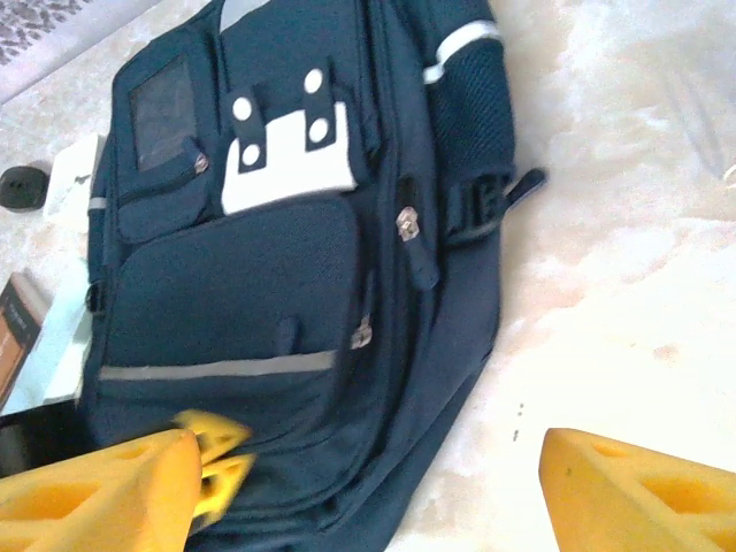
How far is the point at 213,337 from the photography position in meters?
0.285

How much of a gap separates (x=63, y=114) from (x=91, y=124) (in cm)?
8.7

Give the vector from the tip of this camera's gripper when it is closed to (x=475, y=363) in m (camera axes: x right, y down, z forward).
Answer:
(0.054, 0.007, 0.135)

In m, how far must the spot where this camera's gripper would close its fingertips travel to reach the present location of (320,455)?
0.154

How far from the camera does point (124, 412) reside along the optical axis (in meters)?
0.283

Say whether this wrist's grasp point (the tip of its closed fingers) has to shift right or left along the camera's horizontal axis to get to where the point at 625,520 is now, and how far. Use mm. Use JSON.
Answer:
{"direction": "right", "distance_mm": 37}

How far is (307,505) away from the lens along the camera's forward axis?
235mm

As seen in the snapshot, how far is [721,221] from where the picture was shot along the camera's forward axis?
0.708 ft

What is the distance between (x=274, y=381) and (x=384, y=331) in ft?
0.216

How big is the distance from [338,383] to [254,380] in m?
0.052

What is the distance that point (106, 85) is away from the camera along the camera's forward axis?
564 mm

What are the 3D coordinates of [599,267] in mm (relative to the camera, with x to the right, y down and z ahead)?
(123, -7, 238)

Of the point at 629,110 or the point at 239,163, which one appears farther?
the point at 239,163

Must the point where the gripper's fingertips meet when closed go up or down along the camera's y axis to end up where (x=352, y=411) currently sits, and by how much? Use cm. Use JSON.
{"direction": "down", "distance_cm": 3.2}

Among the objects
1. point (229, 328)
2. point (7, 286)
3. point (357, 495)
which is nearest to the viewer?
point (357, 495)

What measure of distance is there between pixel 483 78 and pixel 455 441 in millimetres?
200

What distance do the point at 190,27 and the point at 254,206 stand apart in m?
0.190

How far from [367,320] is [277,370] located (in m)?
0.057

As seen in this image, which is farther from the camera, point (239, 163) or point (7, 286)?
point (7, 286)

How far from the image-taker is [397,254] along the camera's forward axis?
0.251 m

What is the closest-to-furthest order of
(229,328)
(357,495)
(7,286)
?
1. (357,495)
2. (229,328)
3. (7,286)

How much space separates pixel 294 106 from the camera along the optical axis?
30.0 cm

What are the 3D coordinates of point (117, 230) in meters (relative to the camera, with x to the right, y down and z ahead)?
(-0.214, -0.043, 0.385)

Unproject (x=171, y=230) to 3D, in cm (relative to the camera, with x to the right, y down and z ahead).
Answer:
(-15.3, -3.9, 35.1)

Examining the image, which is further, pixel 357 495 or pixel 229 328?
pixel 229 328

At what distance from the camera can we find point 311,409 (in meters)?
0.231

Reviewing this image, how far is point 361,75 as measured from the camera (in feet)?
0.898
